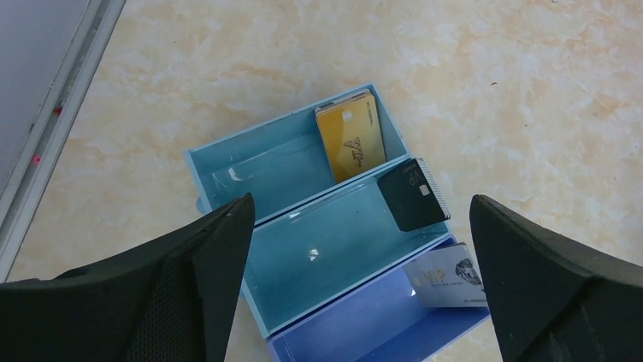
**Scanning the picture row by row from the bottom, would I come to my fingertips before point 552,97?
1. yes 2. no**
1

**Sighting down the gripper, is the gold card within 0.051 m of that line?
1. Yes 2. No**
2

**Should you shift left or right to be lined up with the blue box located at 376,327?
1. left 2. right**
2

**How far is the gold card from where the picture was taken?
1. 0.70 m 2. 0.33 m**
2

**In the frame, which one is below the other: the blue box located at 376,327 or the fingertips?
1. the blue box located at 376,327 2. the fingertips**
1

